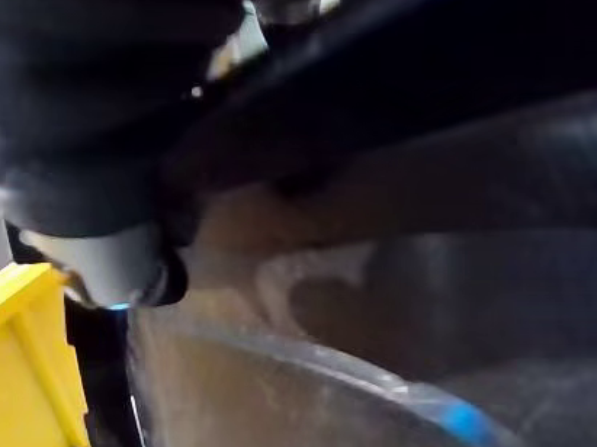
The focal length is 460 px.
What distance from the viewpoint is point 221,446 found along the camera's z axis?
0.815ft

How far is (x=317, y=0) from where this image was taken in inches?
7.95

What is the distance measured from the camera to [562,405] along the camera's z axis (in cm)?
19.7

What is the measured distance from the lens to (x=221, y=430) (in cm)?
24.5
